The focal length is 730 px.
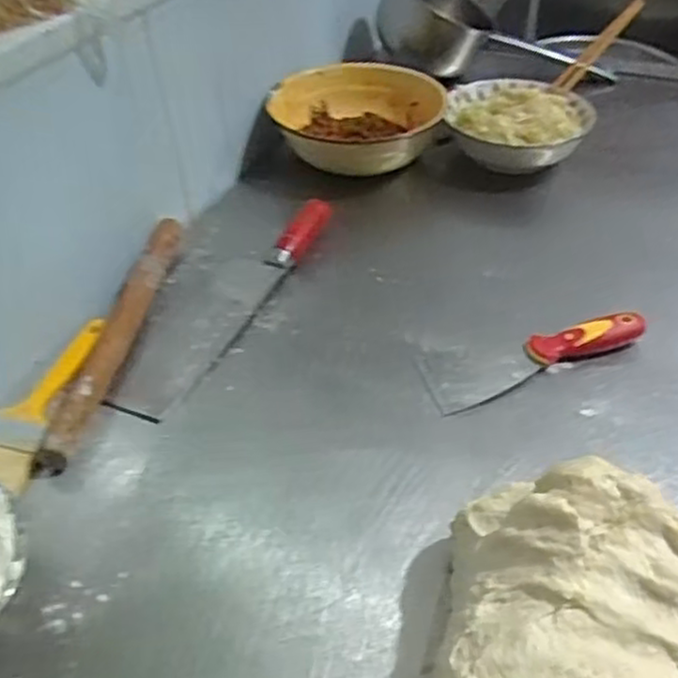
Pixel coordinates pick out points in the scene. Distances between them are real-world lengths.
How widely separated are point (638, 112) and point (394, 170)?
1.220ft

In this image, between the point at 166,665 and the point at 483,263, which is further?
the point at 483,263

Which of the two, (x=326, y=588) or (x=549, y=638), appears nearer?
(x=549, y=638)

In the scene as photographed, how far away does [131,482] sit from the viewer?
55.4cm

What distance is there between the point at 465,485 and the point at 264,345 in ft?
0.74

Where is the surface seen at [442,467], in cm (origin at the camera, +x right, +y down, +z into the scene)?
(8.0, 9.8, 55.0)

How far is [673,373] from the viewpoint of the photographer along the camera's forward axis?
24.13 inches

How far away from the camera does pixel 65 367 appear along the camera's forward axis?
0.64 m

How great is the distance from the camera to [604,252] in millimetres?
770

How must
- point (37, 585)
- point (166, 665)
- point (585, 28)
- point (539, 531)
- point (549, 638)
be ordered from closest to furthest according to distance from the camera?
1. point (549, 638)
2. point (539, 531)
3. point (166, 665)
4. point (37, 585)
5. point (585, 28)

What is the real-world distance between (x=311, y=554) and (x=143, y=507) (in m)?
0.13

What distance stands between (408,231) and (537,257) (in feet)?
0.46

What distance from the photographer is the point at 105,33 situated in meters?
0.63

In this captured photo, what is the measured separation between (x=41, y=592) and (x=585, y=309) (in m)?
0.51

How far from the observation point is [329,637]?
1.497ft

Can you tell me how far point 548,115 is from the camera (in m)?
0.85

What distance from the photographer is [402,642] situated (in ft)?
1.47

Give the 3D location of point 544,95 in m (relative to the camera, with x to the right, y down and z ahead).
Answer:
(0.249, -0.294, 0.882)

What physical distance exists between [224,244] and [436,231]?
8.78 inches

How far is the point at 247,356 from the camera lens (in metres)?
0.65

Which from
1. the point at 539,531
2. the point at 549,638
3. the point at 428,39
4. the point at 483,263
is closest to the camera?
the point at 549,638

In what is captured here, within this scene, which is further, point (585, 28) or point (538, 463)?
point (585, 28)

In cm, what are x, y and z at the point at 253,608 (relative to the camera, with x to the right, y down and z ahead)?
(-5.6, 17.6, 47.3)
